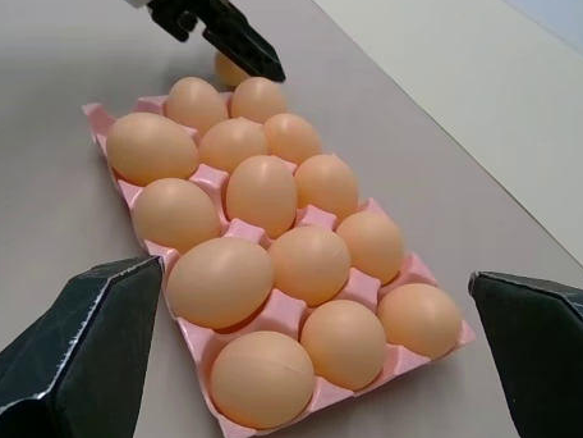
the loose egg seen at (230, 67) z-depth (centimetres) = 39.5
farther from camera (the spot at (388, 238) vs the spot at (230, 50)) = spot at (230, 50)
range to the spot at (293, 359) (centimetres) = 19.9
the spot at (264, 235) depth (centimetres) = 25.9
